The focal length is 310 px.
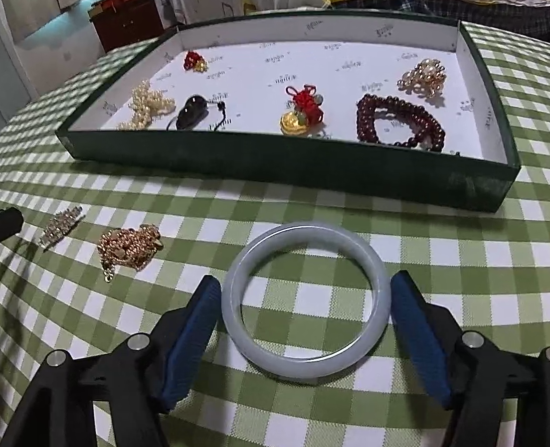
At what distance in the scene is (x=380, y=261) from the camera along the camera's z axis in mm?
120

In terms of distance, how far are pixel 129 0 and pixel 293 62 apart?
2.01 metres

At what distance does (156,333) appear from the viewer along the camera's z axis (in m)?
0.09

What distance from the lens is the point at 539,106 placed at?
0.17m

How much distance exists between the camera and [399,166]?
0.13 meters

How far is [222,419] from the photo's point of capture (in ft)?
0.34

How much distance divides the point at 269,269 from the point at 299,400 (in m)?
0.06

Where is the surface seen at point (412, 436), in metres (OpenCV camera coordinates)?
(0.048, 0.080, 0.085)

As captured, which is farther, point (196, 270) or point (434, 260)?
point (196, 270)

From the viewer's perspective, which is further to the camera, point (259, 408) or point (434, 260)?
point (434, 260)

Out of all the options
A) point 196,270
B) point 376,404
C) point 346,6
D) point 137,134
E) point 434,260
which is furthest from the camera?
point 346,6

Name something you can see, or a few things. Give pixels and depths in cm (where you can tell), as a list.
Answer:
- rhinestone clip [60, 228]: 17.7 cm
- dark pendant [191, 112]: 21.4 cm
- dark red bead bracelet [399, 122]
- red knot charm [306, 105]: 18.9 cm
- small red charm [194, 60]: 28.6 cm
- green tray [263, 165]: 15.9 cm

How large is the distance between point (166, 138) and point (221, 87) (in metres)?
0.11

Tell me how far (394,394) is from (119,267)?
150 mm

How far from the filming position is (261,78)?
9.65 inches

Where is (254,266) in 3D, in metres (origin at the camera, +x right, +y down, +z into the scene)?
(-0.009, 0.019, 0.139)

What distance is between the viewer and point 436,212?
0.452 ft

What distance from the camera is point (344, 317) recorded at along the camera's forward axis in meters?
0.12
